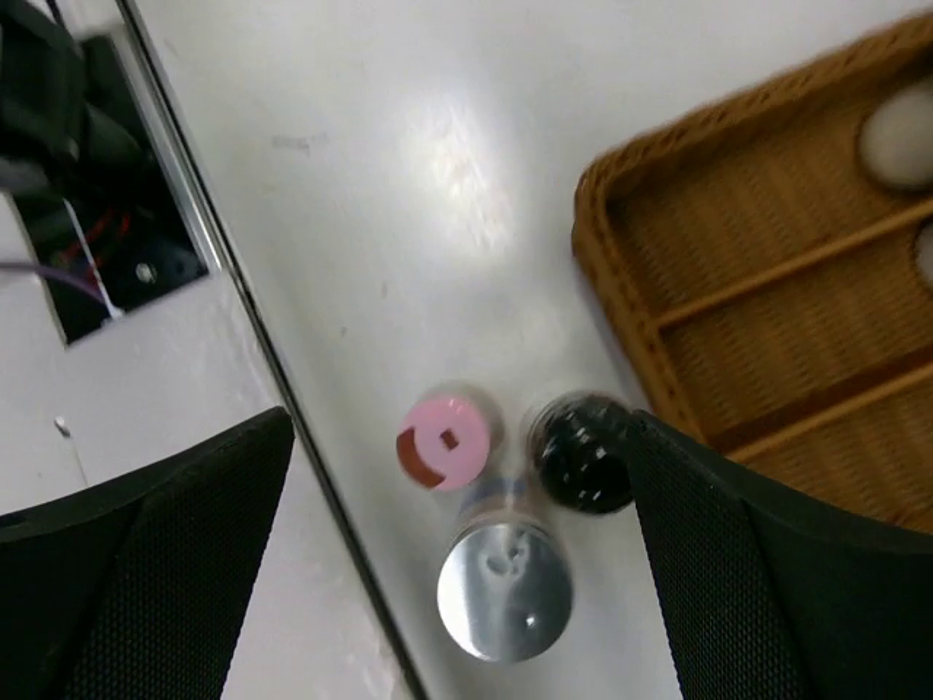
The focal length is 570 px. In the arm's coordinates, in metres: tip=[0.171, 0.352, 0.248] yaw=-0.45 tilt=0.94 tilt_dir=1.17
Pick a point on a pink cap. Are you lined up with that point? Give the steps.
Pink cap: at (445, 441)
Going straight down, the gripper lands at: (493, 398)
Error right in the image ≈ -0.019 m
Error up in the image ≈ -0.019 m
Image right, in the arm's axes = (cos(yaw), sin(yaw)) = (cos(-0.45), sin(-0.45)) = (0.900, -0.435)
Image up, in the arm's axes = (-sin(yaw), cos(yaw)) = (0.435, 0.900)
Move = error right × image right + error up × image up = -0.019 × (0.900, -0.435) + (-0.019) × (0.435, 0.900) = (-0.025, -0.009) m
Goal = tip + move = (0.171, 0.352) + (-0.025, -0.009) = (0.146, 0.343) m
Distance to move = √((-0.025)² + (-0.009)²) = 0.027 m
Lined up (within 0.02 m)? 0.027 ≥ 0.02, so no
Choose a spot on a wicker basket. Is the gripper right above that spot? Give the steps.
Wicker basket: at (766, 299)
Going straight down, the gripper lands at: (493, 398)
Error right in the image ≈ 0.179 m
Error up in the image ≈ 0.066 m
Image right, in the arm's axes = (cos(yaw), sin(yaw)) = (cos(-0.45), sin(-0.45)) = (0.900, -0.435)
Image up, in the arm's axes = (-sin(yaw), cos(yaw)) = (0.435, 0.900)
Move = error right × image right + error up × image up = 0.179 × (0.900, -0.435) + 0.066 × (0.435, 0.900) = (0.190, -0.018) m
Goal = tip + move = (0.171, 0.352) + (0.190, -0.018) = (0.361, 0.334) m
Distance to move = √(0.190² + (-0.018)²) = 0.191 m
Lined up (within 0.02 m)? 0.191 ≥ 0.02, so no
